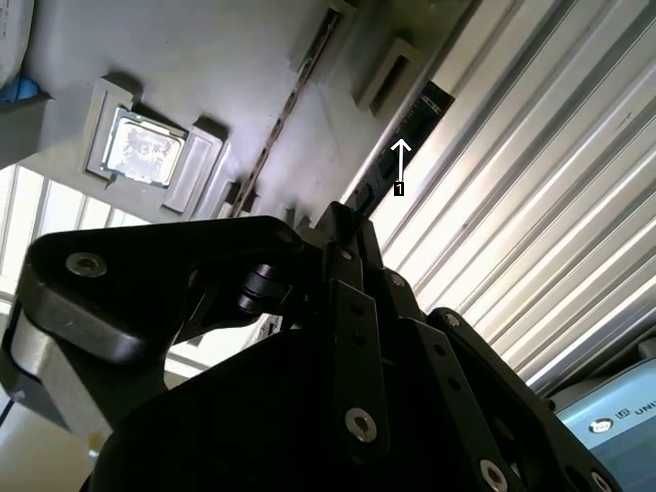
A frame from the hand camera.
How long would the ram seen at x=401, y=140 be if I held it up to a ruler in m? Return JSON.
{"estimate_m": 0.051}
